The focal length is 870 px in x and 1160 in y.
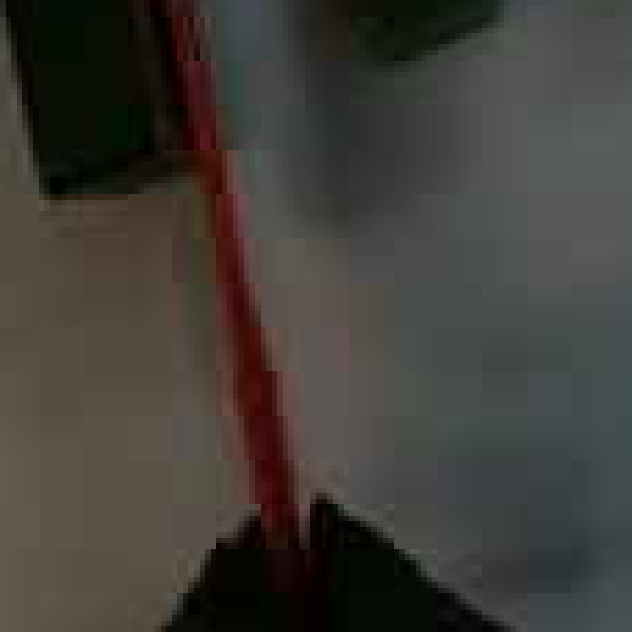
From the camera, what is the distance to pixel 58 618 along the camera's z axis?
0.177m

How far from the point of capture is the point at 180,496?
0.171 m

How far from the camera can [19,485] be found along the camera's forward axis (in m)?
0.175

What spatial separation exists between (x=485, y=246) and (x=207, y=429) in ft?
0.191

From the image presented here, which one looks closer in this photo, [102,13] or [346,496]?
[102,13]

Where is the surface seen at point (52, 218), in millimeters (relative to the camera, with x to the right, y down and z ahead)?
(-51, -14, 169)

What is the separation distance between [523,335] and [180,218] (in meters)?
0.065

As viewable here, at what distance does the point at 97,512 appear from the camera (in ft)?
0.569

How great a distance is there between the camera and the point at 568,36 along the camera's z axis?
154 millimetres

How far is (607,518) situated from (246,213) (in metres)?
0.079

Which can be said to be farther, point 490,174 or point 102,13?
point 490,174

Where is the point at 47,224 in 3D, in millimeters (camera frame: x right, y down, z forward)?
(-53, -13, 169)

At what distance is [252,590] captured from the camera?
0.352 ft

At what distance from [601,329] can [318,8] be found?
2.58 inches

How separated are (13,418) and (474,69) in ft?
0.336

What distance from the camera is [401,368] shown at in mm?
163

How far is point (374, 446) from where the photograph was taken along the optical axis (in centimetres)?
16.5

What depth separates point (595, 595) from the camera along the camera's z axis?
0.531ft

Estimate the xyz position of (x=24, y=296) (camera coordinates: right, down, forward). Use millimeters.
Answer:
(-58, -3, 171)

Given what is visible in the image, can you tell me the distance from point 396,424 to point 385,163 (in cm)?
3.6

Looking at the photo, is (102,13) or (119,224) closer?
(102,13)
